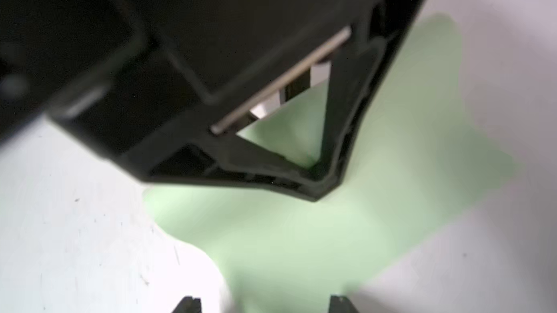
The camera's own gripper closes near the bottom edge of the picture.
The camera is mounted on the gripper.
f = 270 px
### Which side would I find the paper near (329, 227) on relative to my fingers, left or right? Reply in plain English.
Relative to the end effector, the paper near (329, 227) falls on the right.

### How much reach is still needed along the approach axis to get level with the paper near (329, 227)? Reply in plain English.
For the fingertips to be even with the paper near (329, 227), the arm must advance 24 mm.

